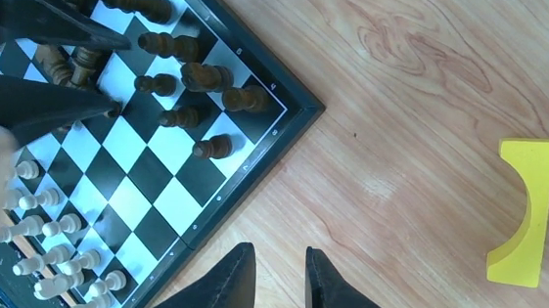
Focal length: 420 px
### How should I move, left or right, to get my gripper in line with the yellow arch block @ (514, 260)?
Right.

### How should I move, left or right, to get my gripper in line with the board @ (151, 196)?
Left.

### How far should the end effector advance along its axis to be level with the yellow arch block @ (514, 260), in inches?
Roughly 1.4 inches.

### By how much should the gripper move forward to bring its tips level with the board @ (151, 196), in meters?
Roughly 0.124 meters.

